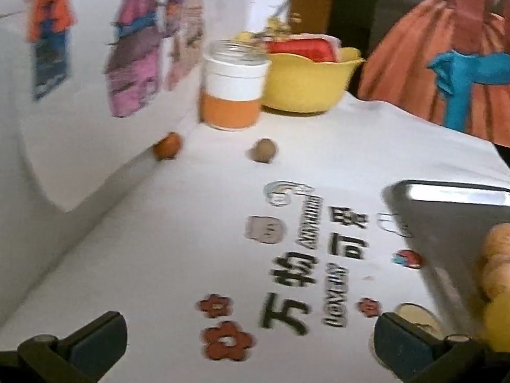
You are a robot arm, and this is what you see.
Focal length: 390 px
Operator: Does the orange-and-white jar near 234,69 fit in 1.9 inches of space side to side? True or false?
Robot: False
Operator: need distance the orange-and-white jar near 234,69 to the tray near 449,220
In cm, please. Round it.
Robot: Roughly 30 centimeters
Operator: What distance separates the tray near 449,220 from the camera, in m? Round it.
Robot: Roughly 0.37 meters
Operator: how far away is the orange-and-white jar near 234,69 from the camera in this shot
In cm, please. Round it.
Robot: Roughly 44 centimeters
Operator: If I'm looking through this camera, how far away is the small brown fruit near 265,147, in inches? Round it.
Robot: Roughly 17 inches
